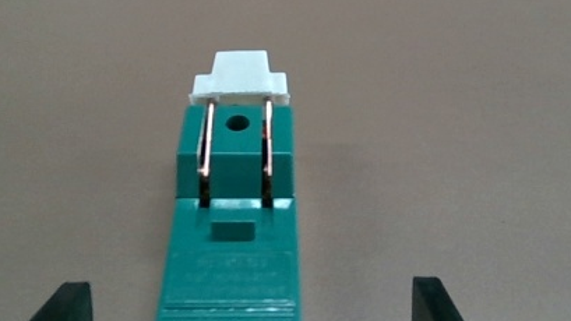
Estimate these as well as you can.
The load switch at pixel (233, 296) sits 0.7 cm from the gripper's fingertips.
